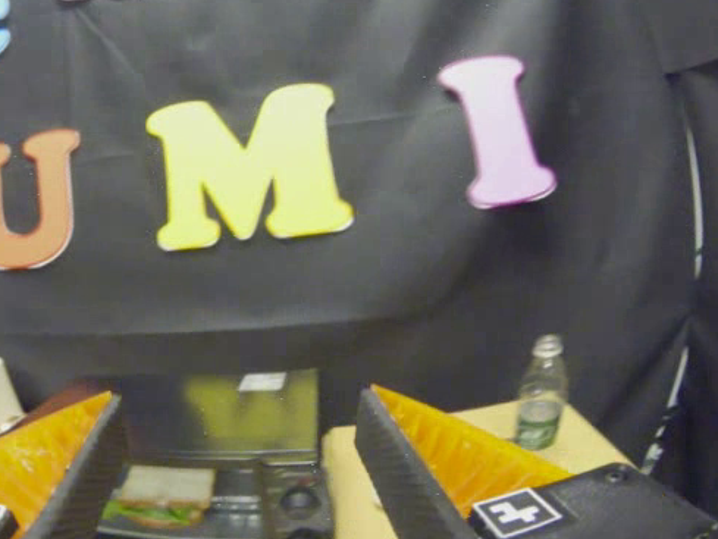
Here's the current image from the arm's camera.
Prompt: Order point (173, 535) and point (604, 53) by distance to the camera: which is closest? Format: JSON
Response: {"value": "point (173, 535)"}

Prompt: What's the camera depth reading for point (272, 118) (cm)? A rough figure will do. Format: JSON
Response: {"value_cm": 81}

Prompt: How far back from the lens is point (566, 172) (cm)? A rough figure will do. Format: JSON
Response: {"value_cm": 83}

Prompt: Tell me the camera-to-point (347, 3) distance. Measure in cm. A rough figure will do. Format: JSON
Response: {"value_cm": 78}

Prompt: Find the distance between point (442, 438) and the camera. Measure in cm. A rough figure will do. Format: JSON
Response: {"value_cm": 12}

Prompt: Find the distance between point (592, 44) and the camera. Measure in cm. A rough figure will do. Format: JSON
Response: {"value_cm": 79}

